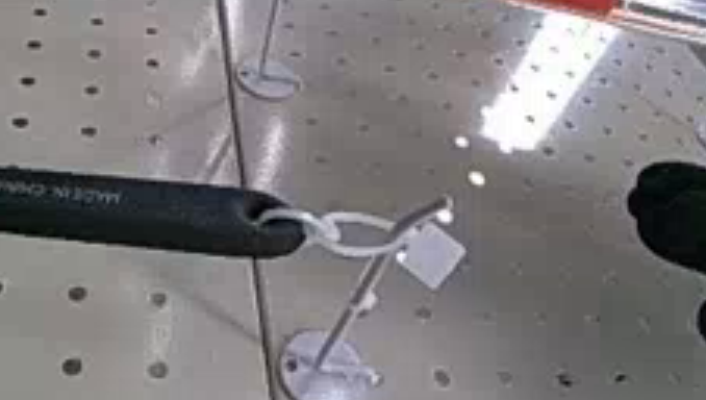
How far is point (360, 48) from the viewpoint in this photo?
0.42m

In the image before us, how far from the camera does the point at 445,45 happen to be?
0.46 m

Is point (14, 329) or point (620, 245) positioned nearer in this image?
point (14, 329)

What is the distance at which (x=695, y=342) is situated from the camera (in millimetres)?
343

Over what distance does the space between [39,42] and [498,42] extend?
312 millimetres

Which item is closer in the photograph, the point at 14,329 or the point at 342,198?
the point at 14,329

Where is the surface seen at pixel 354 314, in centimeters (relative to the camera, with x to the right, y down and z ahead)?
(0.0, 3.6, 21.5)

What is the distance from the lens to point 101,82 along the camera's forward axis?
31.3cm

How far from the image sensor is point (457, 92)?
0.43 m

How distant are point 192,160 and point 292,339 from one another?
0.319 ft

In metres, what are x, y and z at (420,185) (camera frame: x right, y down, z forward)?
(0.032, -0.007, 0.348)

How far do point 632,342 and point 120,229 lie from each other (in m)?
0.26

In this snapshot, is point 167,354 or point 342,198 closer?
point 167,354

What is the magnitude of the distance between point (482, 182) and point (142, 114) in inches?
7.12

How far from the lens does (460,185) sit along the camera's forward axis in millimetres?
361

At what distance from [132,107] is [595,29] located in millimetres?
403

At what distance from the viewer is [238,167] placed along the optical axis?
0.31 metres

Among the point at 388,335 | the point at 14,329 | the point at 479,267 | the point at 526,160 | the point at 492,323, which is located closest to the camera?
the point at 14,329

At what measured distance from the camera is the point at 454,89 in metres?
0.43

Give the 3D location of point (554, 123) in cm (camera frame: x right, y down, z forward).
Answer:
(12.3, -4.8, 44.2)

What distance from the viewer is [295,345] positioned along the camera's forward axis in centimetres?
25.0

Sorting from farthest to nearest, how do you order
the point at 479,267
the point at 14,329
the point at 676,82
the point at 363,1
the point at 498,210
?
the point at 676,82, the point at 363,1, the point at 498,210, the point at 479,267, the point at 14,329

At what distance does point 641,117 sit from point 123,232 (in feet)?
1.38
